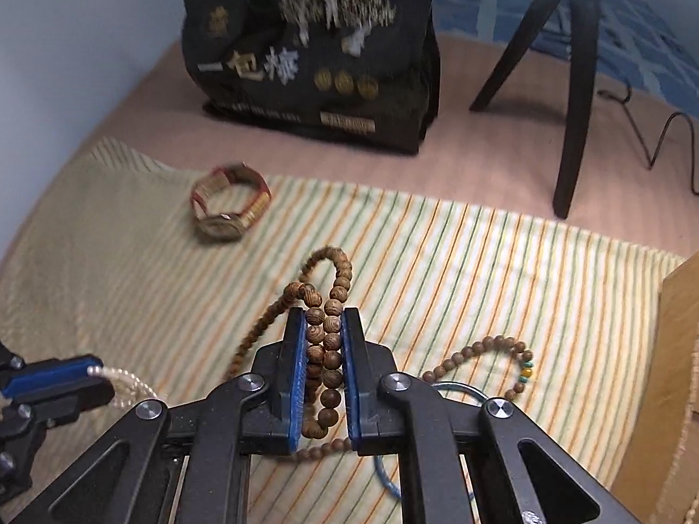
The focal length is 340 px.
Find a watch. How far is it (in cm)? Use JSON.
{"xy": [222, 226], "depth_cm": 22.2}
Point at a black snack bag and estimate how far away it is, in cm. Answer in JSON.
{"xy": [249, 60], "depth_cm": 26.1}
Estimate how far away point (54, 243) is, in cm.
27.0
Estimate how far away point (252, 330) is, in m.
0.190
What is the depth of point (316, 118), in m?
0.259
